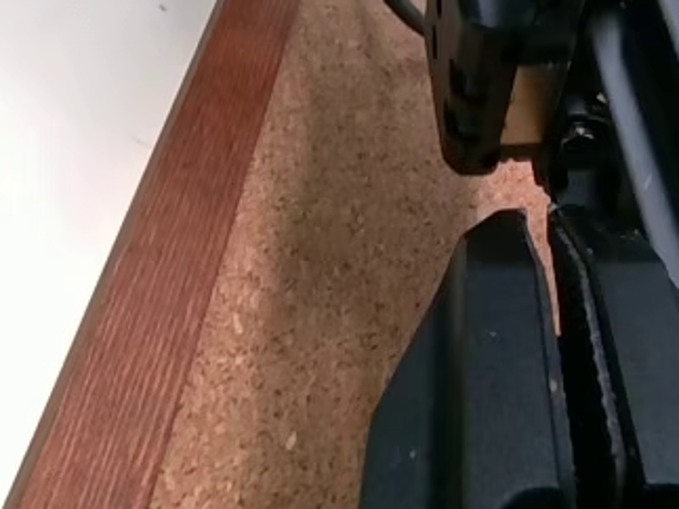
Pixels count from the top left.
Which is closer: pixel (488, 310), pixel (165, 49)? pixel (488, 310)
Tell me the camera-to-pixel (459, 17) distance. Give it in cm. 10.5 cm
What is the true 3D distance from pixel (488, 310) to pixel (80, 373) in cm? 8.4 cm
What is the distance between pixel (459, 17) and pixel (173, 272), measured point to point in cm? 7.4 cm
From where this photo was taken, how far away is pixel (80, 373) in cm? 13.7 cm
